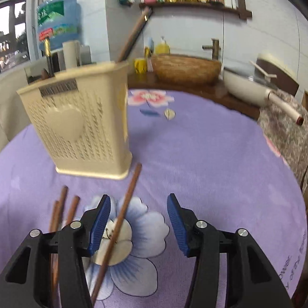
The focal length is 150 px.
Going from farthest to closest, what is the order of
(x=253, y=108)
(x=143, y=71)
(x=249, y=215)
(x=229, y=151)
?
(x=143, y=71) > (x=253, y=108) > (x=229, y=151) > (x=249, y=215)

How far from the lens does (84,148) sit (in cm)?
17.4

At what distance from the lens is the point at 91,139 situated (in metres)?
0.166

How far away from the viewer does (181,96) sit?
1.565ft

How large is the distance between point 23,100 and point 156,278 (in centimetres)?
26.2

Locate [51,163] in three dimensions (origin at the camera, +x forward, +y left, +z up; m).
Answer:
(0.231, 0.197, -0.017)

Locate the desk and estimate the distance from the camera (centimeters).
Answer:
(211, 165), 23.0 centimeters

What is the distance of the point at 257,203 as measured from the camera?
0.548 feet

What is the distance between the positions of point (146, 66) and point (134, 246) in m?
1.031

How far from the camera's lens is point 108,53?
2.183 feet

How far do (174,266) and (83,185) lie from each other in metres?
0.170

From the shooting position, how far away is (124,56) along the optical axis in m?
0.151

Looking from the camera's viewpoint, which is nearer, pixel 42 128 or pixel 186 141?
pixel 42 128

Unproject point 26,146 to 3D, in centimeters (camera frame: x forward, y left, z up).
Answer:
(27.2, 33.0, 2.5)

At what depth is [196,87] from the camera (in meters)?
0.609

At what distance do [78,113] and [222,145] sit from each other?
10.19 inches

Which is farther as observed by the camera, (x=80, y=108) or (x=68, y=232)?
(x=80, y=108)

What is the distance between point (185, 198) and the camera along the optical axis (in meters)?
0.186
